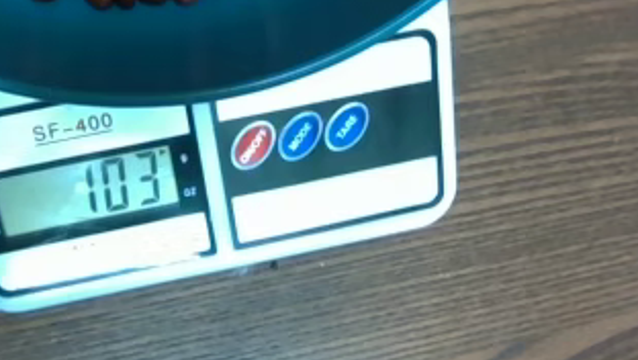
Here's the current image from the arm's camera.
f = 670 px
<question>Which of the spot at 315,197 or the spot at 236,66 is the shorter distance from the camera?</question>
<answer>The spot at 236,66</answer>
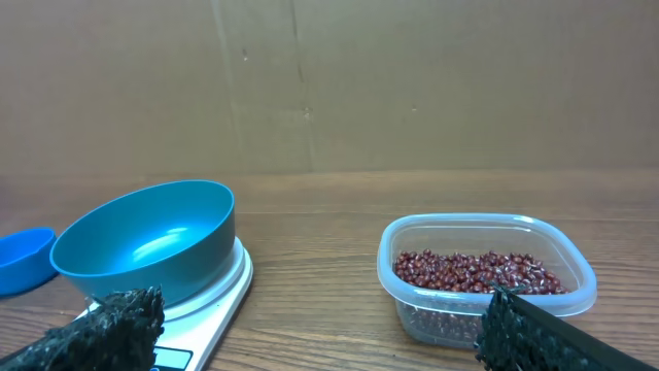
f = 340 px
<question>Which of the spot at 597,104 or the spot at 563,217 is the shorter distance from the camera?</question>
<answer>The spot at 563,217</answer>
